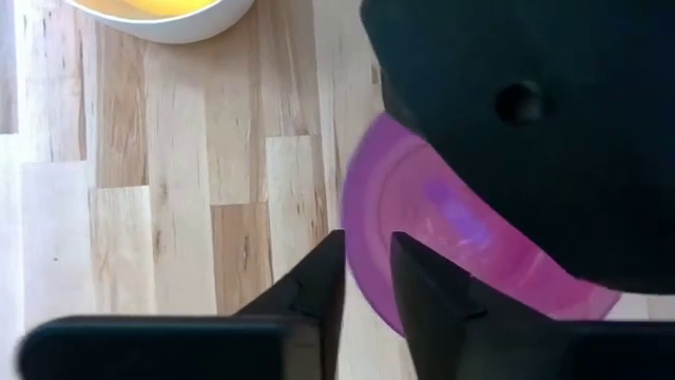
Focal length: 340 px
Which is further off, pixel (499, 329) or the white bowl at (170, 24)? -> white bowl at (170, 24)
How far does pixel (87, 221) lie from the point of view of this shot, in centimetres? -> 25.0
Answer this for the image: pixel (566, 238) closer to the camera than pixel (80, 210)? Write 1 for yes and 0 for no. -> 1
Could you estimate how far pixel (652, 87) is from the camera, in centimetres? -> 3.7
